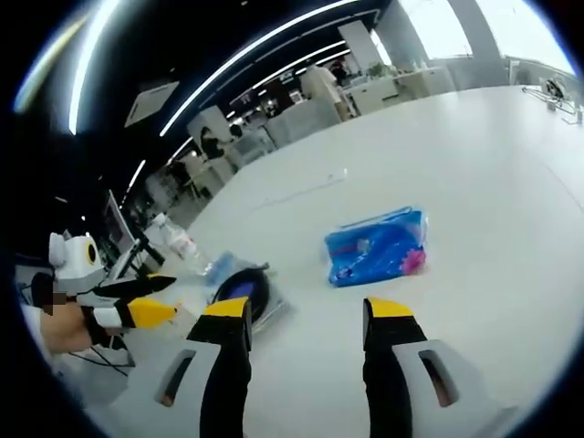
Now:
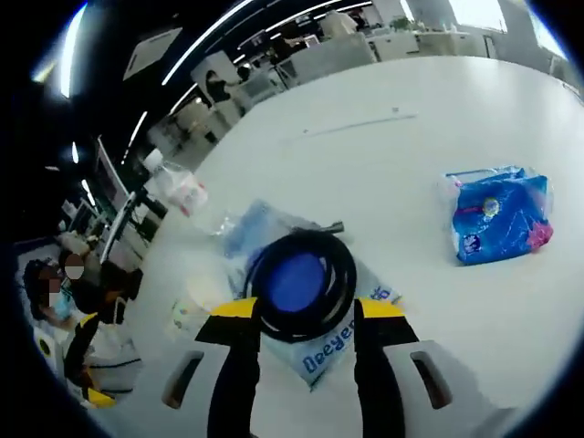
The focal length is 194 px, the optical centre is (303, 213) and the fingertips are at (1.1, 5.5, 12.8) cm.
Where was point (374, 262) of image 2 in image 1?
[284, 287]
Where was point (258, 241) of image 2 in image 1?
[225, 277]
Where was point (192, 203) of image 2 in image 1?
[185, 251]
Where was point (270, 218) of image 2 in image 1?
[232, 262]
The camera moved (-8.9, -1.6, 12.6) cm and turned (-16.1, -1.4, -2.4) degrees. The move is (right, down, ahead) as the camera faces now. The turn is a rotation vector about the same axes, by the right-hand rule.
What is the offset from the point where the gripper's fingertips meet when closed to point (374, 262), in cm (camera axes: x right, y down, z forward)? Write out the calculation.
In image 1: (284, 287)
Lens distortion: too large to triangulate
Depth ≈ 16.5 cm
Right of the camera ≈ 6.6 cm
Down from the camera ≈ 4.5 cm
Offset = (right, down, depth) - fingertips = (6.6, 4.5, 16.5) - (1.1, 5.5, 12.8) = (5.5, -1.0, 3.7) cm
Between the fingers? no
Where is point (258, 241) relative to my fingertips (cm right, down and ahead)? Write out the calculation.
In image 1: (225, 277)
Lens distortion: too large to triangulate
Depth ≈ 23.5 cm
Right of the camera = (x - centre x) * depth / focal length = (258 - 303) * 23.5 / 194 = -5.5 cm
Down from the camera = (y - centre y) * depth / focal length = (241 - 213) * 23.5 / 194 = 3.4 cm
Offset = (right, down, depth) - fingertips = (-5.5, 3.4, 23.5) - (1.1, 5.5, 12.8) = (-6.6, -2.1, 10.7) cm
Between the fingers? no
